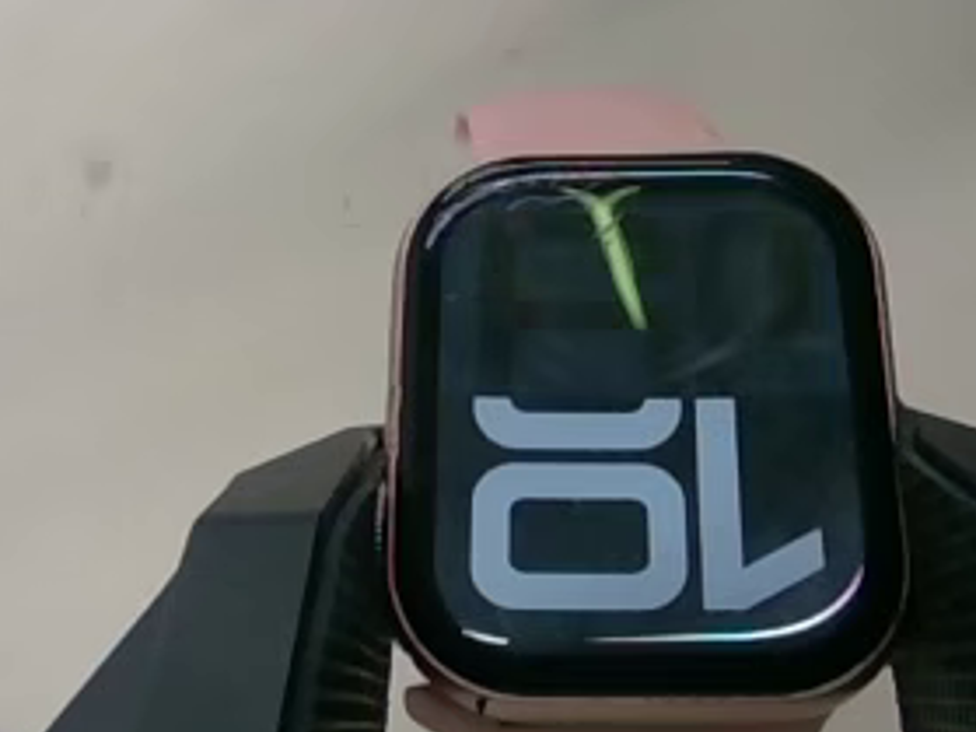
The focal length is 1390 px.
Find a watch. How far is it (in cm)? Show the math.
Position in the image: (648, 565)
Endpoints: (400, 630), (893, 630)
Apparent size = 893 - 400 = 493 px
Actual size ≈ 3.0 cm
Depth = focal length · actual size / apparent size = 1390 · 3.0 / 493 = 8.5 cm
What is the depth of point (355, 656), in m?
0.083
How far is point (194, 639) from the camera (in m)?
0.073
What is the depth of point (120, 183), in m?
0.386
